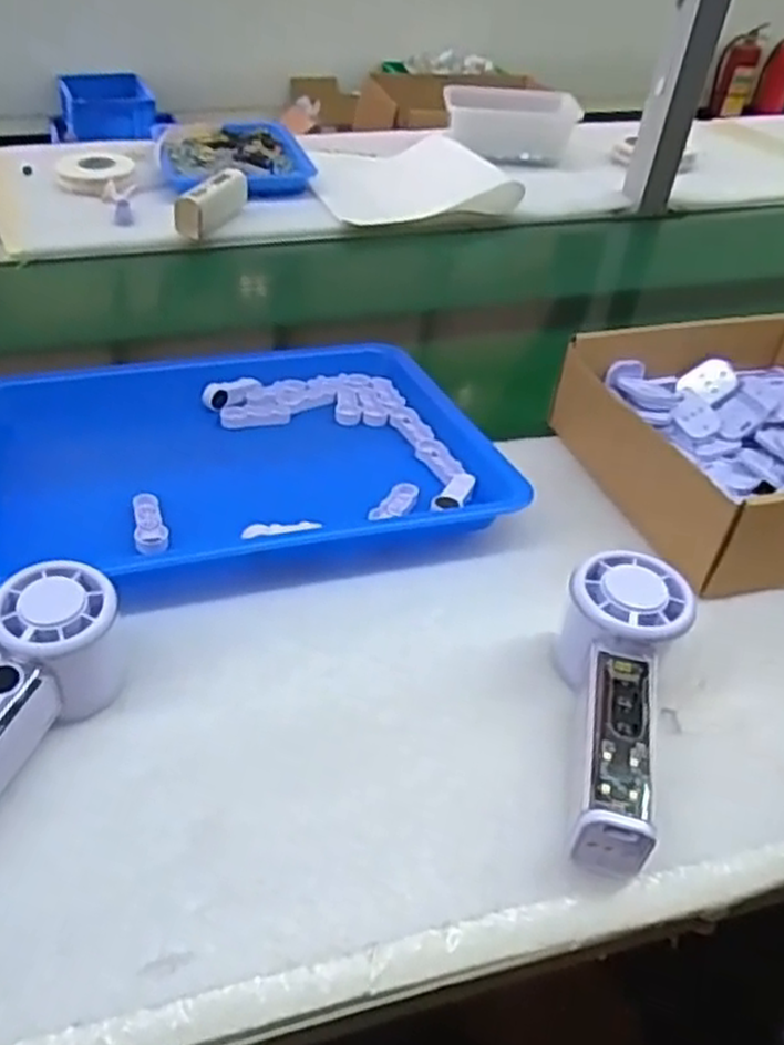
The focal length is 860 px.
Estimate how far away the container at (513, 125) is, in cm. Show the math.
Endpoints: (445, 106), (583, 114)
Physical span ≈ 17.9 cm
Apparent span = √((583 - 445)² + (114 - 106)²) = 138 px
Depth = focal length · physical span / apparent span = 860 · 17.9 / 138 = 111.6 cm
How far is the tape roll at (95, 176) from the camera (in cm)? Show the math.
Endpoints: (55, 170), (136, 170)
Physical span ≈ 9.3 cm
Apparent span = 136 - 55 = 81 px
Depth = focal length · physical span / apparent span = 860 · 9.3 / 81 = 98.7 cm
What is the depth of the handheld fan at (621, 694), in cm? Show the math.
Endpoints: (640, 551), (584, 866)
Physical span ≈ 15.1 cm
Apparent span = √((640 - 584)² + (866 - 551)²) = 320 px
Depth = focal length · physical span / apparent span = 860 · 15.1 / 320 = 40.6 cm
